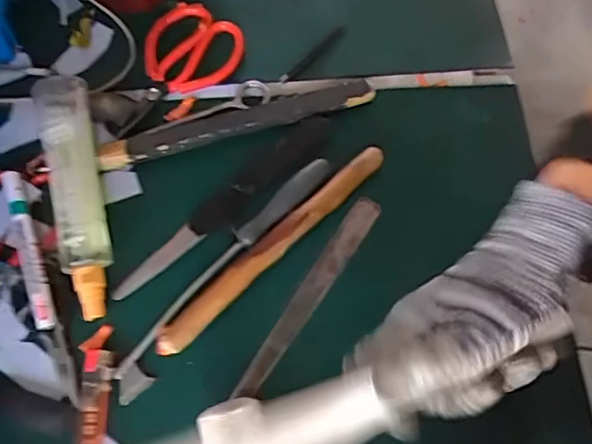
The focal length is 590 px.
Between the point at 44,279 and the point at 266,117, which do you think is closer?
the point at 44,279

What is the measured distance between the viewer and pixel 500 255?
0.988ft

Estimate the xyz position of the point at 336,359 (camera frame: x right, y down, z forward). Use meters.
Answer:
(0.043, 0.144, 0.622)

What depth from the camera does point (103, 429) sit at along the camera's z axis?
1.516 feet

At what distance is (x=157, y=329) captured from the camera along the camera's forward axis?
486 mm

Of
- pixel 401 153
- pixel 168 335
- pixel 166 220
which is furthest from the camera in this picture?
pixel 401 153

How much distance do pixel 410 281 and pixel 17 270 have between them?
0.380 m

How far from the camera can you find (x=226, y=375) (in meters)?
0.487

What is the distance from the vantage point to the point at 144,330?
0.496m

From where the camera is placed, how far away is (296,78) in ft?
1.902

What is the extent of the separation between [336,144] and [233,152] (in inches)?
3.83

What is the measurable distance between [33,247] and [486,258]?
37.4cm

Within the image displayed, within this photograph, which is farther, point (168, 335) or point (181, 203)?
point (181, 203)

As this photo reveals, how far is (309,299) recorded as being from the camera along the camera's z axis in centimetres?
49.5

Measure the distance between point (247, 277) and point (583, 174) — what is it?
10.86 inches

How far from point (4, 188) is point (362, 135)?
0.327 metres

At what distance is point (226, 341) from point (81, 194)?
6.86 inches

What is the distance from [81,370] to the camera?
0.473 m

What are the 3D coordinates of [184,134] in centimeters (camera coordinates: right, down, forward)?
(-10.2, -8.0, 54.2)

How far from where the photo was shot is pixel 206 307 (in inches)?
19.03

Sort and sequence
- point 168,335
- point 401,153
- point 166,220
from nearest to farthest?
point 168,335 → point 166,220 → point 401,153

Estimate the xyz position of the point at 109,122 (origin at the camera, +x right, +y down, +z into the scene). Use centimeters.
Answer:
(-17.2, -9.1, 54.8)

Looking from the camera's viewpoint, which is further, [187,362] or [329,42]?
[329,42]
